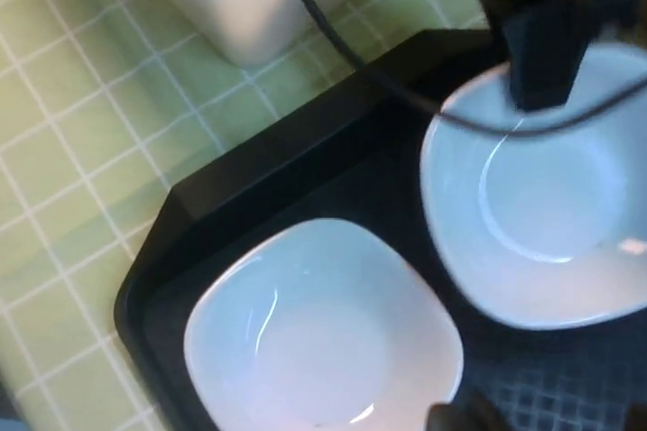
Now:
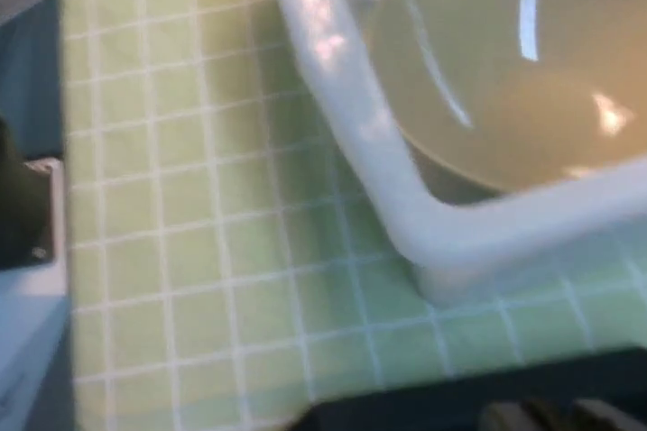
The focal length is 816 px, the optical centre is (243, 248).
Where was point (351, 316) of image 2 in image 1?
[176, 105]
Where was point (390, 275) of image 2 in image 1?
[197, 54]
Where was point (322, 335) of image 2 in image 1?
[157, 133]
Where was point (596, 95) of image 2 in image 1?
out of view
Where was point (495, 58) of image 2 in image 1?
out of view
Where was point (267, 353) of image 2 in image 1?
[113, 167]
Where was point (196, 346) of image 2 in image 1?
[44, 188]
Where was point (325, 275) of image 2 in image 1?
[138, 77]
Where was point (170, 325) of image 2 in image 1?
[11, 178]
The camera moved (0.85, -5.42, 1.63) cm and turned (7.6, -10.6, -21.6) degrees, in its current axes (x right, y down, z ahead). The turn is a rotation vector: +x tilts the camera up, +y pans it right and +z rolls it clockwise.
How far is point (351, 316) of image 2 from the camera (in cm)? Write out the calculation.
In image 1: (176, 105)
Lens distortion: small
Corrected for the turn = (176, 105) rotated by (-7.6, 10.6, 21.6) degrees = (361, 226)
Shift in y = 226 - 316 = -90 px
Pixels from centre = 226 - 248 = -22 px
Depth = (focal length * move down - pixels from centre * move ahead) / shift = (816 * (-5.42) - (-22) * 1.63) / (-90) = (-4422.72 - (-35.86)) / (-90) = -4386.86 / (-90) = 48.7 cm
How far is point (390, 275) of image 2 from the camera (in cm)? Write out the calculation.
In image 1: (197, 54)
Lens distortion: small
Corrected for the turn = (197, 54) rotated by (-7.6, 10.6, 21.6) degrees = (399, 186)
Shift in y = 186 - 275 = -89 px
Pixels from centre = 186 - 248 = -62 px
Depth = (focal length * move down - pixels from centre * move ahead) / shift = (816 * (-5.42) - (-62) * 1.63) / (-89) = (-4422.72 - (-101.06)) / (-89) = -4321.66 / (-89) = 48.6 cm
